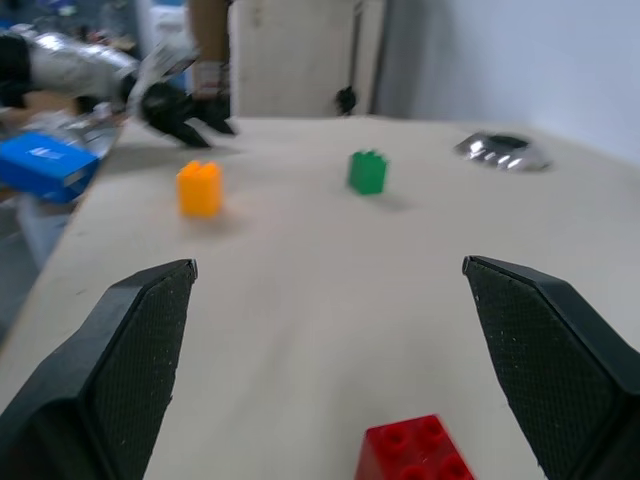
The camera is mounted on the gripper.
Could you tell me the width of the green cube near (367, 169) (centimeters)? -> 4.3 cm
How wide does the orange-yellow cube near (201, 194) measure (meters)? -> 0.041 m
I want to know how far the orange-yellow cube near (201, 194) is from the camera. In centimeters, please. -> 36.8 cm
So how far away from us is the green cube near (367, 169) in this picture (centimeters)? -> 43.8 cm
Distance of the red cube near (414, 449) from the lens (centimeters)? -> 13.9 cm
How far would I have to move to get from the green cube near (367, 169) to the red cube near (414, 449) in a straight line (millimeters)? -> 337 mm
